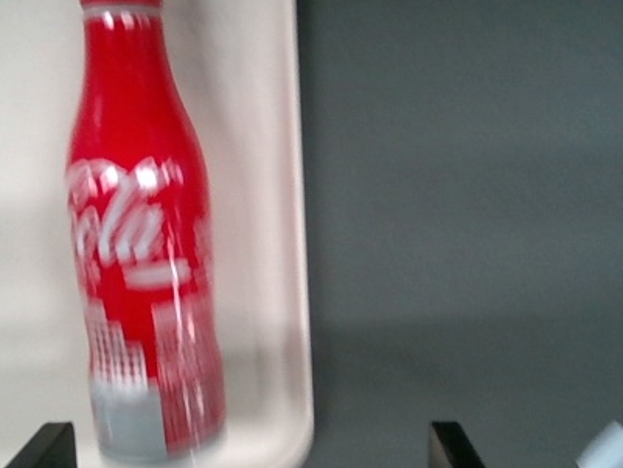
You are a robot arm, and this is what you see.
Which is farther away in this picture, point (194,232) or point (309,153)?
point (309,153)
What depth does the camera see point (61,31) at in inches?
9.4
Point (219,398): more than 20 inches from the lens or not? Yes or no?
No
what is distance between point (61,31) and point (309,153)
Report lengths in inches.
4.5
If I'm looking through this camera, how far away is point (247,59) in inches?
9.7
